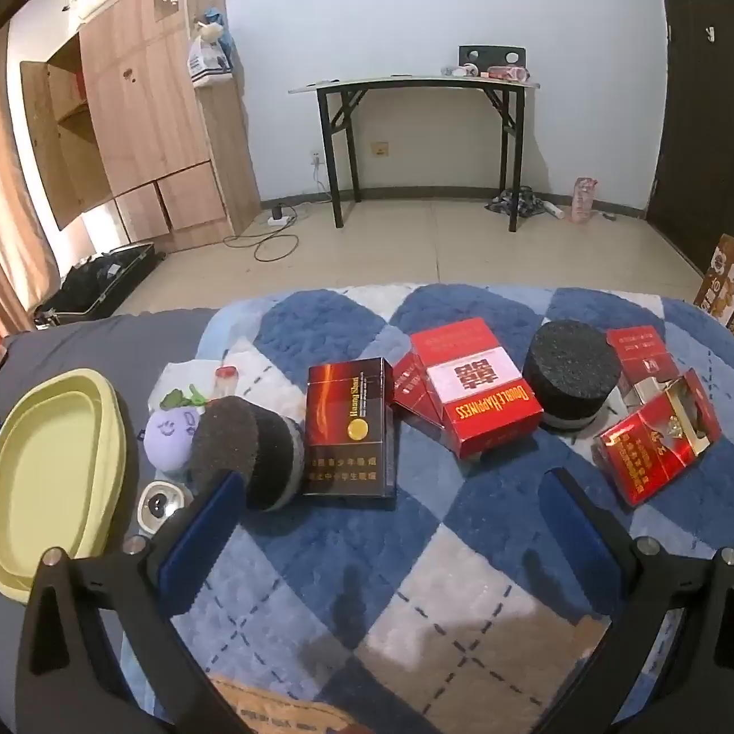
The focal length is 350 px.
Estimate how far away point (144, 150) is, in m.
1.226
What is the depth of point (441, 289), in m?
0.354
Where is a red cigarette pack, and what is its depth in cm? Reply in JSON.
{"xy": [483, 401], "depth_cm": 20.9}
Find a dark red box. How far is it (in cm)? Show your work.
Pixel: (348, 396)
Opposite edges: (348, 495), (351, 361)
Size in the image = √((351 − 348)² + (495 − 361)²) = 134 px
Physical size ≈ 9.0 cm
Depth = focal length × physical size ÷ size in the image = 350 × 9.0 ÷ 134 = 23.5 cm
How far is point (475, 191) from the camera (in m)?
1.924
